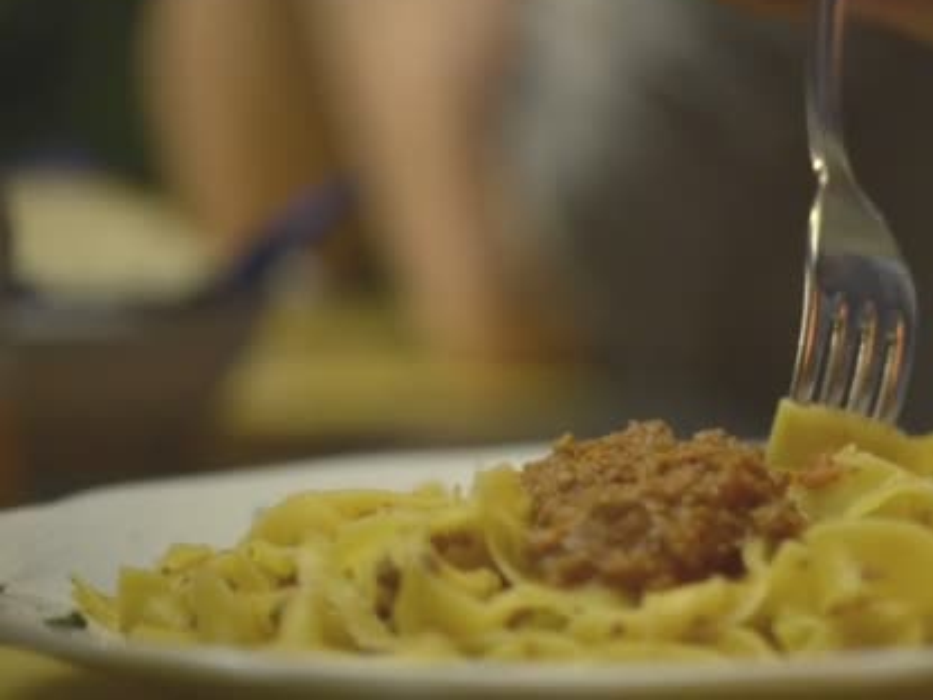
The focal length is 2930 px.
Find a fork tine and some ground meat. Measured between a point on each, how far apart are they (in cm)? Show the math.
Fork tine: pixel (810, 346), depth ≈ 66.7 cm
Ground meat: pixel (651, 508), depth ≈ 57.4 cm
Difference in the image plane ≈ 4.7 cm
Depth difference = 66.7 - 57.4 = 9.3 cm
Distance = √(difference in the image plane² + depth difference²) = √(4.7² + 9.3²) = 10.4 cm
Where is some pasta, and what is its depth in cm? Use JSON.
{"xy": [765, 609], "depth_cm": 55.7}
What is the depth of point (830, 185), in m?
0.692
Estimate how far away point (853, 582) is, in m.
0.550
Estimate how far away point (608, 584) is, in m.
0.567
